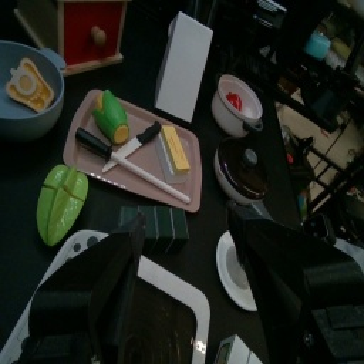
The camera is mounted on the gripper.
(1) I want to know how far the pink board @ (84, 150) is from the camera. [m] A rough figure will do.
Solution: 0.34 m
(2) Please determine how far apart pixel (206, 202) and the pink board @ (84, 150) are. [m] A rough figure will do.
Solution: 0.21 m
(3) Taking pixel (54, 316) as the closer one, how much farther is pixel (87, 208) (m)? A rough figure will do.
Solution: 0.23 m
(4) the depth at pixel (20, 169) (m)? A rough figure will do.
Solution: 0.29 m
